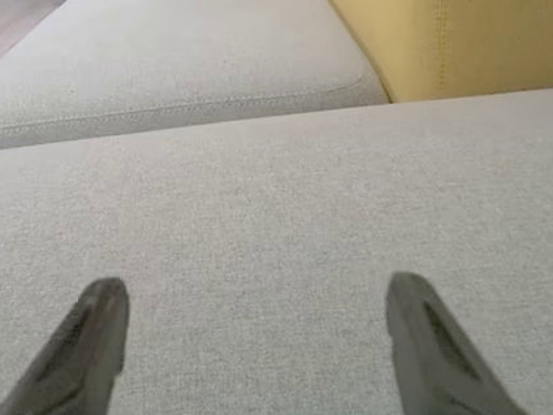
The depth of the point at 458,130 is 47 cm.
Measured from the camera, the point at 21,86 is 76 cm away.
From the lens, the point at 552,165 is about 41 cm away.
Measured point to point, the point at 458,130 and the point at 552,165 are 8 cm apart.
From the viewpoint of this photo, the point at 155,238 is 37 cm away.
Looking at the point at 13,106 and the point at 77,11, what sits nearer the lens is the point at 13,106.
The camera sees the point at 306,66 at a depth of 75 cm.
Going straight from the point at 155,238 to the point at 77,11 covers 87 cm.
